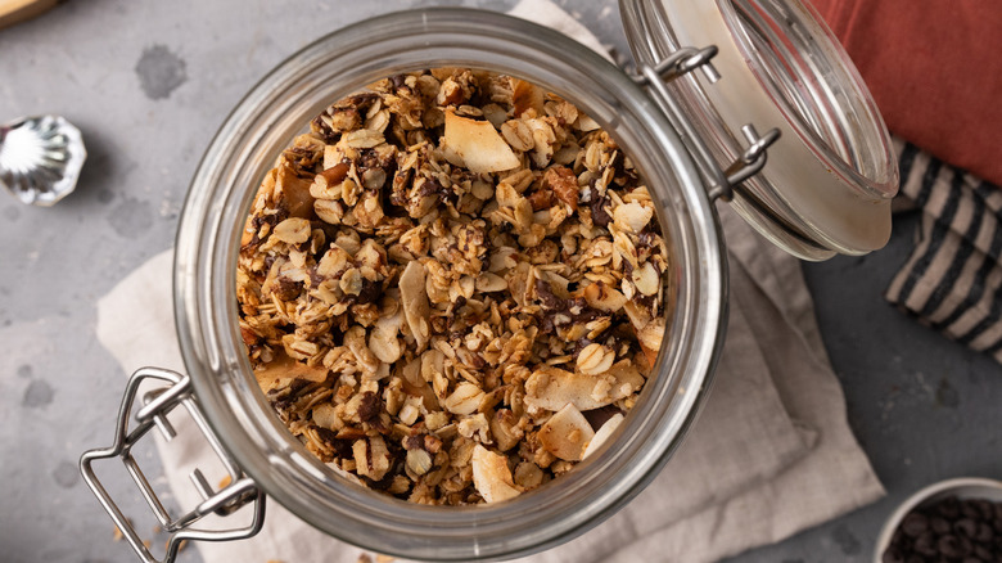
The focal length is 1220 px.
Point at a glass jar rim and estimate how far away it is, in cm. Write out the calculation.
Pixel: (221, 247)
Edges: (267, 77), (626, 501)
Size in pixels = √((626 − 267)² + (501 − 77)²) = 556 px
Real size ≈ 10.8 cm
Depth = focal length × real size / size in pixels = 1220 × 10.8 / 556 = 23.7 cm
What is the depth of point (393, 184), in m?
0.248
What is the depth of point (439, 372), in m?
0.253
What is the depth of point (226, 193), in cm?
23.8
